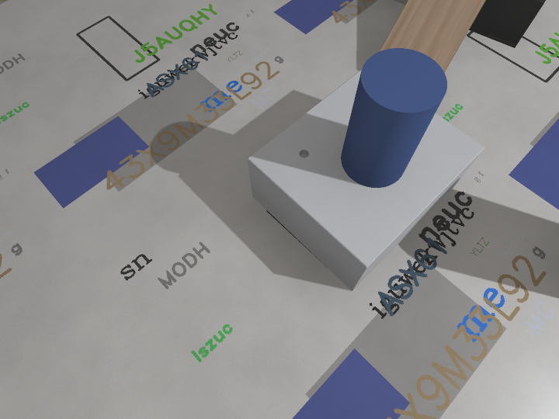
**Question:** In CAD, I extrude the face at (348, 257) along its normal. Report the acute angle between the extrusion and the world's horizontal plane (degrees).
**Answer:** 0°

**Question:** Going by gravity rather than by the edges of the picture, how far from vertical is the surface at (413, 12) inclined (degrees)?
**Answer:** 64°

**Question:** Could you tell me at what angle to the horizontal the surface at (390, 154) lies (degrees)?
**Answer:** 90°

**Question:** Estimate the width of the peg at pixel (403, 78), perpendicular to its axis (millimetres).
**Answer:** 40mm

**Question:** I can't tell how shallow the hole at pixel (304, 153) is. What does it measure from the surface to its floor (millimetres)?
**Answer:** 5mm

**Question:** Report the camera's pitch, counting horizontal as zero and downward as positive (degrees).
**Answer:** 64°

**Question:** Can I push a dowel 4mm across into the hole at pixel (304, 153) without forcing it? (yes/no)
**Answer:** yes

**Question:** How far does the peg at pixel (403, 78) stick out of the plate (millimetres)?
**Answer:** 69mm

